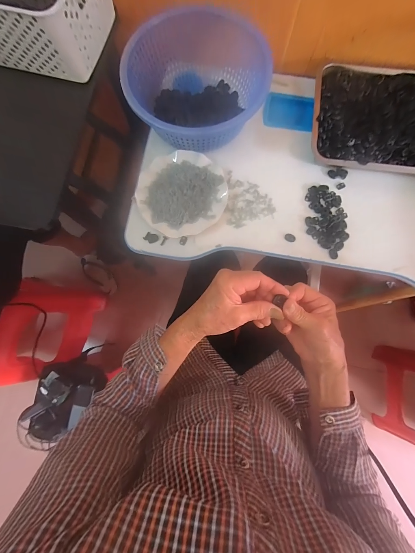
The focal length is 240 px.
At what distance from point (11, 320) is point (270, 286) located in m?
0.727

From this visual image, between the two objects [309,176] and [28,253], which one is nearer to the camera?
[309,176]

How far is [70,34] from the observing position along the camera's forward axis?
370 mm

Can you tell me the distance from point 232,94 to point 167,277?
2.228ft

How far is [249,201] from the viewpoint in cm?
50.0

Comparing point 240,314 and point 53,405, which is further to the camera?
point 53,405

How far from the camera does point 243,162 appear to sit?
20.42 inches

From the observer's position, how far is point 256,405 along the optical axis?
36.3cm

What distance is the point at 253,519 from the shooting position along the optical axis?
0.640ft

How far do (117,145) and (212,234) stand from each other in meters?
0.416

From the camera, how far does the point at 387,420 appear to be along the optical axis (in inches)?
36.92

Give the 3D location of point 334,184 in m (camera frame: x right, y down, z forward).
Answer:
(0.271, -0.197, 0.503)

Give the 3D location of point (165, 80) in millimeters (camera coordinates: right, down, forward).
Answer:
(-99, -457, 550)

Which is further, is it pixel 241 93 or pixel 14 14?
pixel 241 93

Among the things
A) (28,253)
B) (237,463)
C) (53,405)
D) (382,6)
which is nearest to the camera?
(237,463)

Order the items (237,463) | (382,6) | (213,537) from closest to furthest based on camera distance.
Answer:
(213,537) → (237,463) → (382,6)

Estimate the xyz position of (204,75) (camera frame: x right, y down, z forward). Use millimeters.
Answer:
(-6, -474, 555)

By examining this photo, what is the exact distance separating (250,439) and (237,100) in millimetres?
657

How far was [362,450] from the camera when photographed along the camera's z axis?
324 millimetres

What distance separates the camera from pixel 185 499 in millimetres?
194

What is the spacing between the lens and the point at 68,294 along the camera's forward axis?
36.42 inches

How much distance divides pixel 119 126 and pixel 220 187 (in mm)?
366

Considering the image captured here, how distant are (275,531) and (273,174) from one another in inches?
21.32
